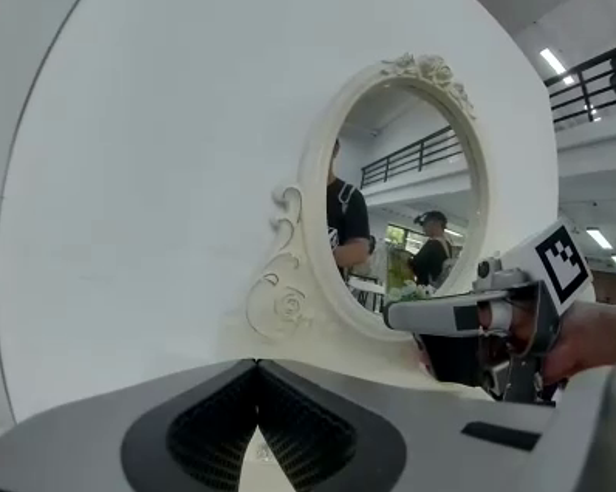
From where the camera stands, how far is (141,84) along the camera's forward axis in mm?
385

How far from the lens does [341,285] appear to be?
18.73 inches

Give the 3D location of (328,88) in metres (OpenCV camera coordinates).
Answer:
(0.058, -0.350, 0.471)

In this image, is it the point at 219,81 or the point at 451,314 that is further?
the point at 219,81

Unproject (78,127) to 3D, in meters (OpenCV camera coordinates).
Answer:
(-0.531, -0.291, 0.354)

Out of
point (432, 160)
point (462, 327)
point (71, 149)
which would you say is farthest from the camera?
point (432, 160)

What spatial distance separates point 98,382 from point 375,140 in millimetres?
919

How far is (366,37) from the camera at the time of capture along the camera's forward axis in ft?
1.569

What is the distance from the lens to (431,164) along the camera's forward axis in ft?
1.880

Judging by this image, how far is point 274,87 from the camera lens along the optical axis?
0.449 meters

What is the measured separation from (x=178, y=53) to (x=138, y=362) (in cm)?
74.9

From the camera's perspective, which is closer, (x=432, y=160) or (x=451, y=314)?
(x=451, y=314)

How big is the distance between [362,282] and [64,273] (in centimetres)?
71.1

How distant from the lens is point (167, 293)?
0.438 m

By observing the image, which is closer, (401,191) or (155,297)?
(155,297)

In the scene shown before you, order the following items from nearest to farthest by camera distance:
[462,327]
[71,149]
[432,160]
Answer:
[462,327] → [71,149] → [432,160]

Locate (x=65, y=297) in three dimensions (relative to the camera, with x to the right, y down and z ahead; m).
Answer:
(-0.574, 0.131, 0.373)

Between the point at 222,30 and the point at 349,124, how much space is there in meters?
0.383

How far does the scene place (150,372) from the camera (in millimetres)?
433

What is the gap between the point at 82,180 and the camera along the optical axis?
1.216 ft

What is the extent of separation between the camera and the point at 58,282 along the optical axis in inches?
14.40

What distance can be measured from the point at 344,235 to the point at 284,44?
1.536ft

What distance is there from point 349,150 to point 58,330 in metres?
0.844
